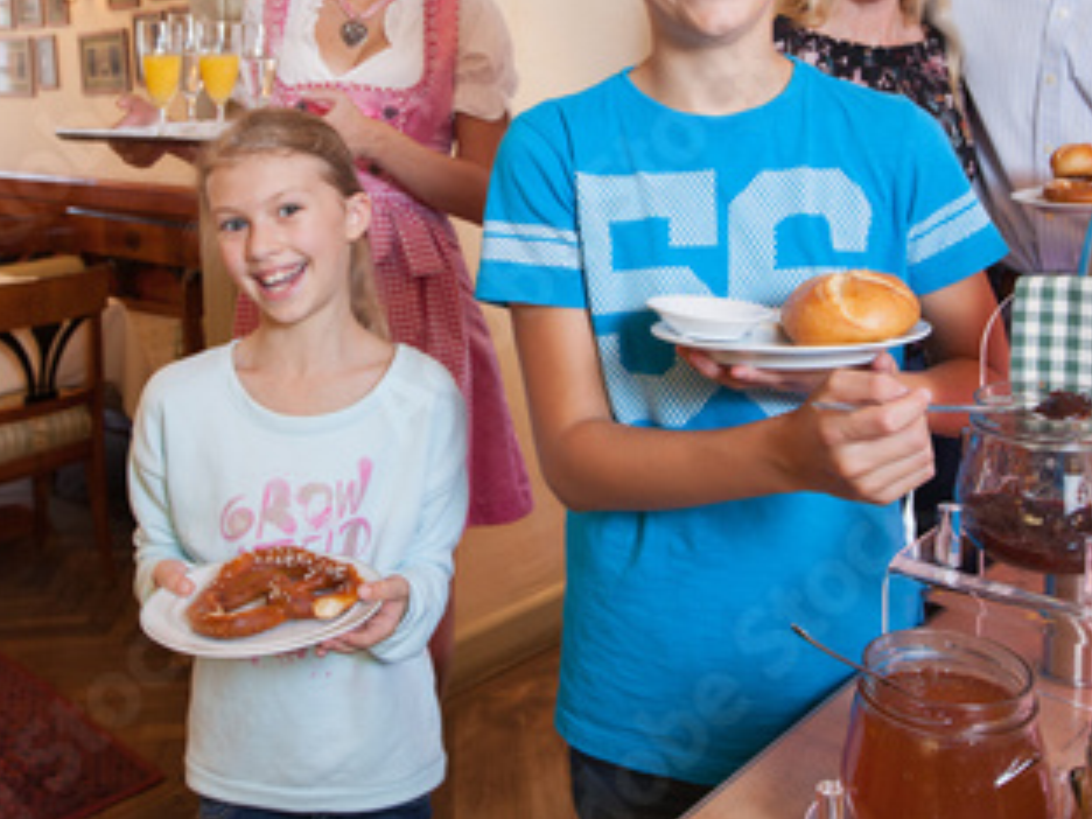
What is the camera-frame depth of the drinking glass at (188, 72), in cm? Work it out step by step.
Edges: (185, 11), (190, 119)
True span across the view: about 19.3 cm
Span in pixels = sqrt((190 - 185)^2 + (119 - 11)^2) = 108 px
Focal length: about 1160 px
Distance from the camera = focal length * true span / span in pixels = 1160 * 19.3 / 108 = 207.3 cm
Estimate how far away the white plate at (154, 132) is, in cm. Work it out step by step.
Edges: (55, 134), (229, 126)
True span across the view: about 26.2 cm
Span in pixels = sqrt((229 - 55)^2 + (134 - 126)^2) = 174 px
Distance from the camera = focal length * true span / span in pixels = 1160 * 26.2 / 174 = 174.7 cm
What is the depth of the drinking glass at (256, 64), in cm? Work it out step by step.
Edges: (257, 22), (259, 106)
True span across the view: about 14.6 cm
Span in pixels = sqrt((259 - 257)^2 + (106 - 22)^2) = 84 px
Distance from the camera = focal length * true span / span in pixels = 1160 * 14.6 / 84 = 201.6 cm
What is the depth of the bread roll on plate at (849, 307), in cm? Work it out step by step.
Edges: (780, 311), (921, 305)
True span across the view: about 11.4 cm
Span in pixels = sqrt((921 - 780)^2 + (311 - 305)^2) = 141 px
Distance from the camera = focal length * true span / span in pixels = 1160 * 11.4 / 141 = 93.8 cm
